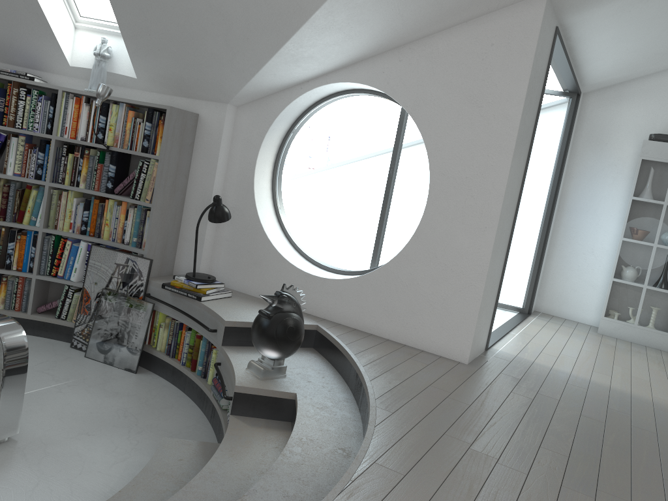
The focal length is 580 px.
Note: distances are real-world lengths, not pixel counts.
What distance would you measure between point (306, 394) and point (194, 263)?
153 centimetres

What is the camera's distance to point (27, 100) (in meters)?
4.61

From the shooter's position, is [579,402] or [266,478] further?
[579,402]

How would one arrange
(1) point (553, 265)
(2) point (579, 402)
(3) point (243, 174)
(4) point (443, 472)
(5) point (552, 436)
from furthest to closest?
(1) point (553, 265), (3) point (243, 174), (2) point (579, 402), (5) point (552, 436), (4) point (443, 472)

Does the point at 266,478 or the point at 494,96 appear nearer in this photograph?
the point at 266,478

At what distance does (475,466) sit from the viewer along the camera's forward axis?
2.39m

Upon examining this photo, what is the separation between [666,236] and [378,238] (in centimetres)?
1296

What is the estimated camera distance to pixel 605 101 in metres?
6.22

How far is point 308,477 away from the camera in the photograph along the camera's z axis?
94.4 inches

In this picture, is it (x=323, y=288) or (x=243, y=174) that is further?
(x=243, y=174)

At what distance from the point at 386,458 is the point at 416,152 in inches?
1562

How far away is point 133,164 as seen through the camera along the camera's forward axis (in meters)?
4.93

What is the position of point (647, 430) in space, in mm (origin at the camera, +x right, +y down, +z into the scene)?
(1759, 1106, 3246)

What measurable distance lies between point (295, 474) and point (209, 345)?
6.11 ft

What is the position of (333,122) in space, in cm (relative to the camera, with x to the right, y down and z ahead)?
(-2, -681, 3554)

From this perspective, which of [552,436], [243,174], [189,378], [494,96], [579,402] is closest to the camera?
[552,436]

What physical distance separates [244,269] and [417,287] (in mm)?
1473

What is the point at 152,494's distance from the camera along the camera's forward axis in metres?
2.66

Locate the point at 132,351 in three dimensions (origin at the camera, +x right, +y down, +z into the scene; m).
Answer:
(-1.55, 0.91, 4.45)

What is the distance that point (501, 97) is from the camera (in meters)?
3.77

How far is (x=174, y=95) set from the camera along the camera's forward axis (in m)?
4.83

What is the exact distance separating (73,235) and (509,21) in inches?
145

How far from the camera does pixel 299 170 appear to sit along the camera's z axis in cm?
3557
